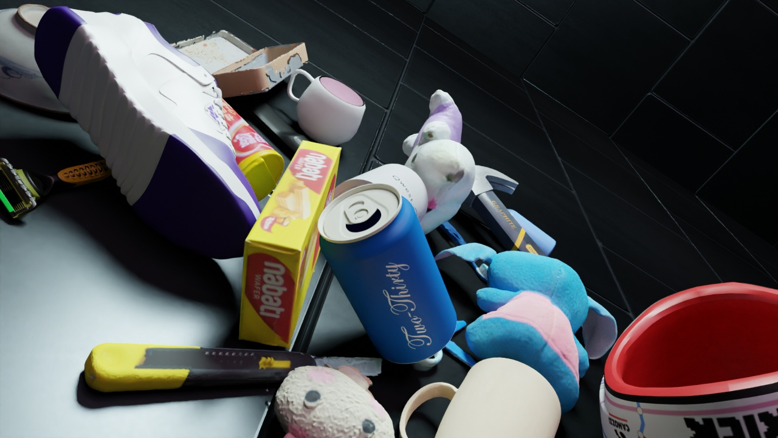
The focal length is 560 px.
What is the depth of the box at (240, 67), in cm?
78.9
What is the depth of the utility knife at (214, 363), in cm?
40.3
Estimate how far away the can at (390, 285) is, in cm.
46.3
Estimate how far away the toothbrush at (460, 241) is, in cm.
74.9
